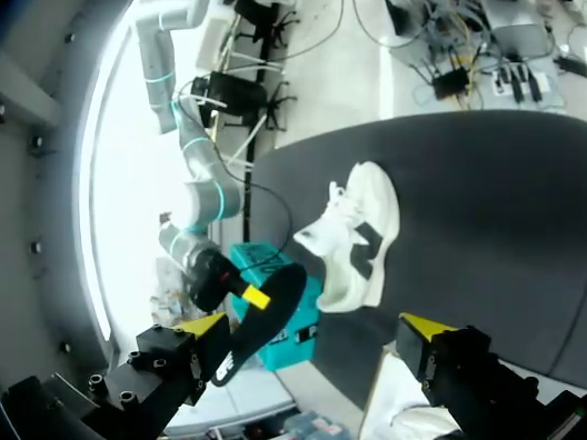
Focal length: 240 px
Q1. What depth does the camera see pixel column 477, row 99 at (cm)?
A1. 67

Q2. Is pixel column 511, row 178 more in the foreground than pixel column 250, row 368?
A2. yes

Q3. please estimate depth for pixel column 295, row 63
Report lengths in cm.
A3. 230

